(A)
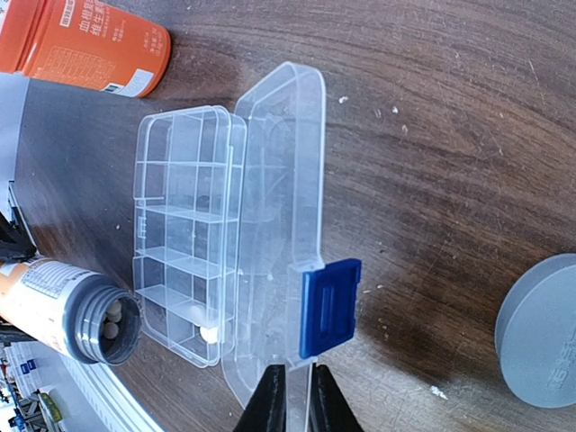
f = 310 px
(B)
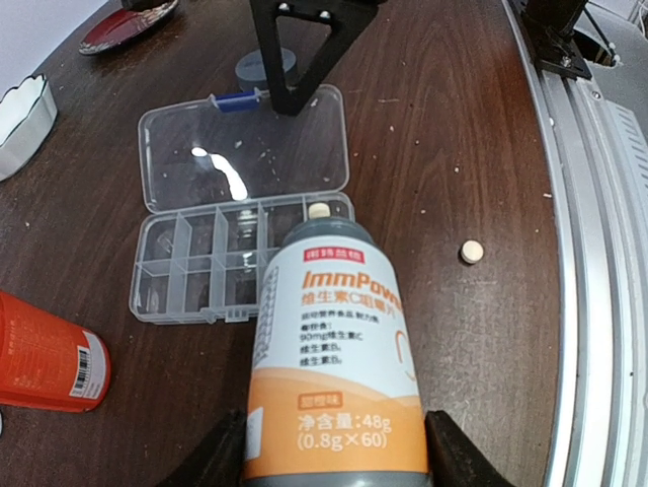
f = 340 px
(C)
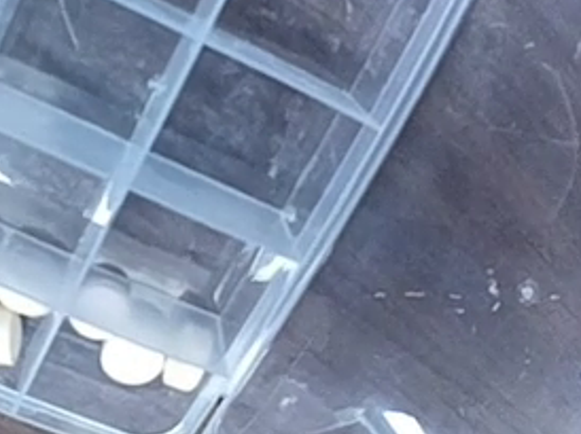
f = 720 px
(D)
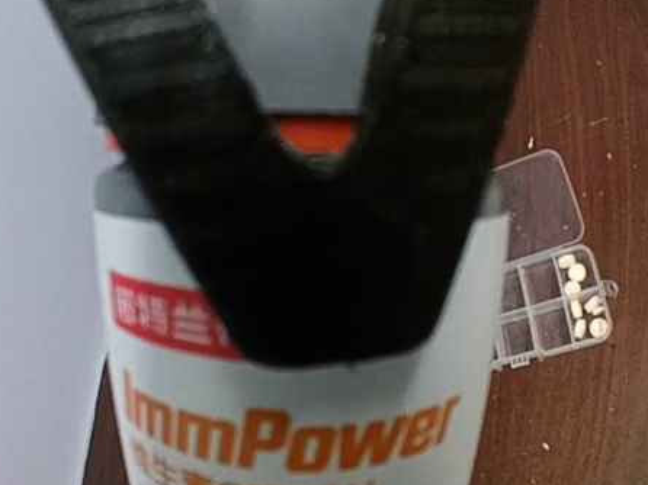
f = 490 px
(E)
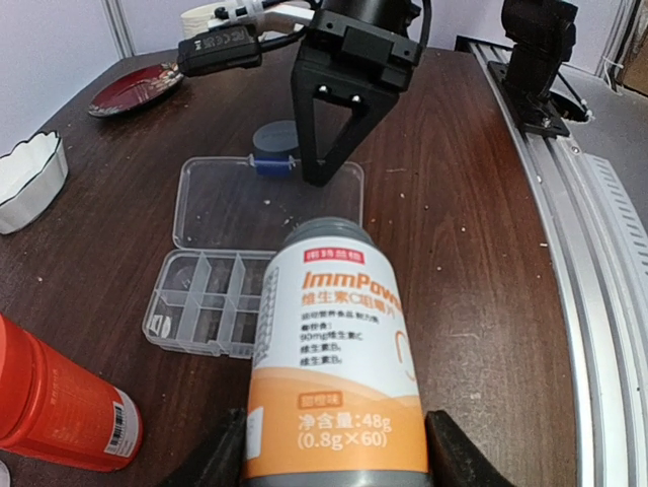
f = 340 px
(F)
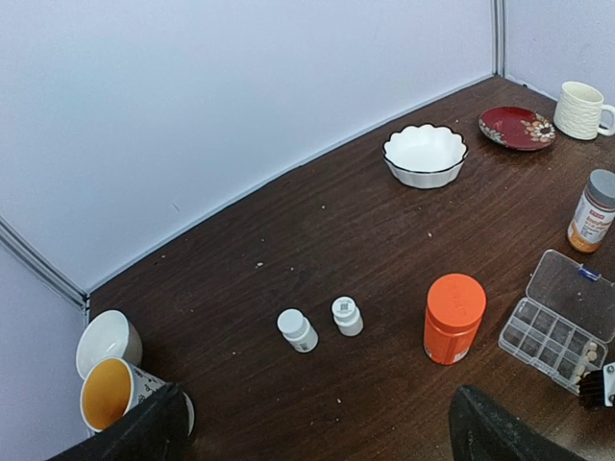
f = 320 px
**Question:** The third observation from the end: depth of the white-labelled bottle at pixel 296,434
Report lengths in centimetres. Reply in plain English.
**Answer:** That's 4.7 cm.

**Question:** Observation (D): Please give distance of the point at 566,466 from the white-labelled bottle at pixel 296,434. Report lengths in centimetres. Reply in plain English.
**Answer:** I'd say 29.2 cm.

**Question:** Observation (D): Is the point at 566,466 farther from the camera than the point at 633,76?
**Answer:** No

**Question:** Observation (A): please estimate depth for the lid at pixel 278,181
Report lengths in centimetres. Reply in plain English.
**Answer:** Looks like 12.3 cm.

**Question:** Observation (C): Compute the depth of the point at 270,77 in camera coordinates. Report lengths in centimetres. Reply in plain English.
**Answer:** 11.8 cm, roughly.

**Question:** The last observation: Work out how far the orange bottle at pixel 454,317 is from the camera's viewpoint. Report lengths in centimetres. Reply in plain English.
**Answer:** 24.4 cm, roughly.

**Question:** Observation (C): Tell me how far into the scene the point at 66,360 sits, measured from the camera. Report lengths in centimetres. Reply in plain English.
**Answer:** That's 13.2 cm.

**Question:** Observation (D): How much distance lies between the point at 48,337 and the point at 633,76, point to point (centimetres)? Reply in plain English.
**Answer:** It comes to 70.3 cm.

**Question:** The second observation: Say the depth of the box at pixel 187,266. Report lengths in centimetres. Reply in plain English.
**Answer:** About 18.0 cm from the camera.

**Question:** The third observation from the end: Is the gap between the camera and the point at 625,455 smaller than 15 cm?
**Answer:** No

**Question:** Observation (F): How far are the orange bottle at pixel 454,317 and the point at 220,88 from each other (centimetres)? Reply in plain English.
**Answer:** Somewhere around 48.9 cm.

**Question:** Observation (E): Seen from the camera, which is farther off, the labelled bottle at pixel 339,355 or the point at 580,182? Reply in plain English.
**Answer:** Looks like the point at 580,182.

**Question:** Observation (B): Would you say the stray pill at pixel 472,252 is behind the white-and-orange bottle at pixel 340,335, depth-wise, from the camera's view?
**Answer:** Yes

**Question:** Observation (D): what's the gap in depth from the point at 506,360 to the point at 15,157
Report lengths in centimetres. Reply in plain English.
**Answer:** By about 23.3 cm.

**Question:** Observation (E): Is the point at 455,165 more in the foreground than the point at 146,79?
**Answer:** Yes

